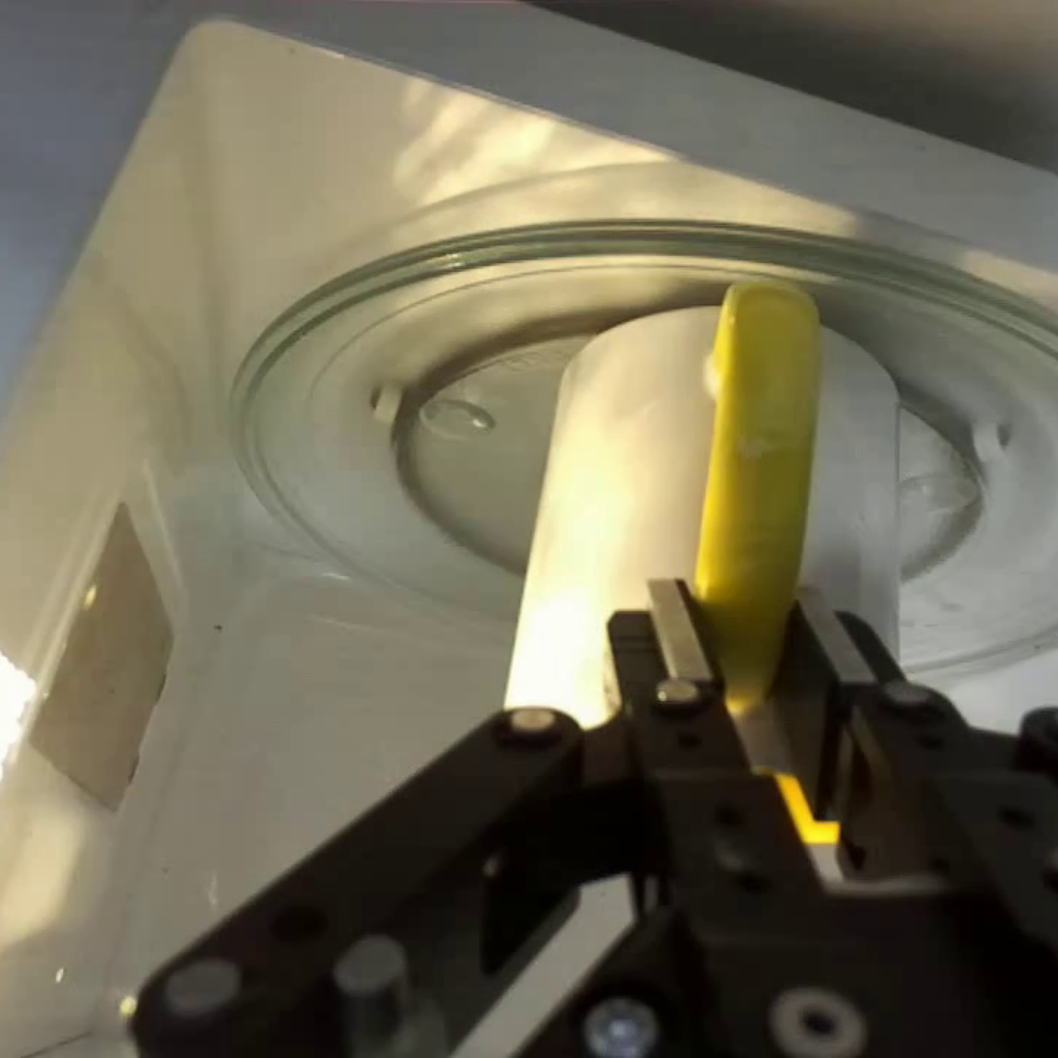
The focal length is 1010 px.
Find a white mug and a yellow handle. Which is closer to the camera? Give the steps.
White mug: at (622, 485), depth ≈ 19.4 cm
Yellow handle: at (764, 426), depth ≈ 15.6 cm
Depths: 15.6 < 19.4
Answer: yellow handle
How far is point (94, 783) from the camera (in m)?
0.249
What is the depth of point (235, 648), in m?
0.400
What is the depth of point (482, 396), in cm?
26.9
